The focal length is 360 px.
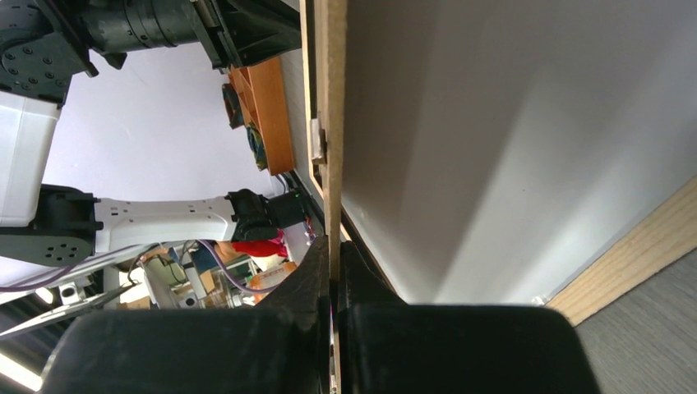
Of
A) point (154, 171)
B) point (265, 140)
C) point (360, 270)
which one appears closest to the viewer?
point (360, 270)

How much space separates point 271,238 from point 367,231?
0.874ft

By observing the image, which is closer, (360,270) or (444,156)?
(360,270)

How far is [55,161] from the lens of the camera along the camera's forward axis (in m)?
0.724

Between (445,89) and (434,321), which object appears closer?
(434,321)

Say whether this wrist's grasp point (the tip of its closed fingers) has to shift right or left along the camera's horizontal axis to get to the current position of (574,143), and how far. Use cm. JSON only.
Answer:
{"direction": "right", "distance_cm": 10.3}

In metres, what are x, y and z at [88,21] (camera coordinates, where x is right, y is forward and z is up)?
(-0.226, 0.311, 0.159)

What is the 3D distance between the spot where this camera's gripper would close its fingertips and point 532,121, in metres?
0.111

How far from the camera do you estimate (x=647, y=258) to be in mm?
141

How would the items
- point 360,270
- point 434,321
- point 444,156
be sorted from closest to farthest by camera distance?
1. point 434,321
2. point 360,270
3. point 444,156

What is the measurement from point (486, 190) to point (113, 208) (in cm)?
49.8

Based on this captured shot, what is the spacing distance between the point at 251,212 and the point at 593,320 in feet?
1.702

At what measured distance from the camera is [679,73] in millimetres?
113

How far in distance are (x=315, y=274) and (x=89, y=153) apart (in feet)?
2.773

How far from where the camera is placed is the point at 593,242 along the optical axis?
0.160 m

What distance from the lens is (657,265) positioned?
138 mm

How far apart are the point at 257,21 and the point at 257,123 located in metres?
0.305

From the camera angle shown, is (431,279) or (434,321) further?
(431,279)

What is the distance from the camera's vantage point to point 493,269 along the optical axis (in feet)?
0.762

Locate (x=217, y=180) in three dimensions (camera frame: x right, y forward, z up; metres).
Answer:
(-0.335, 0.938, 0.057)

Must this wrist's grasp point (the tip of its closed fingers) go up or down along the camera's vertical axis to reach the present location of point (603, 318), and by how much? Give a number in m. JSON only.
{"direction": "down", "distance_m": 0.038}

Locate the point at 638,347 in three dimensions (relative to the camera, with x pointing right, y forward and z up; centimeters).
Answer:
(13.1, 15.7, -6.5)

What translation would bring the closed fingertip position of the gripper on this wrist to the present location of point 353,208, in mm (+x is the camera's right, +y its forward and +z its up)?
(14, 306, 10)

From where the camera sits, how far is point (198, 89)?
2.521 ft

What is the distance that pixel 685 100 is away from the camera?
4.50 inches

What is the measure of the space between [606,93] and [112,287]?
109.1 cm

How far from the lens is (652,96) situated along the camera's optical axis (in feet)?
0.400
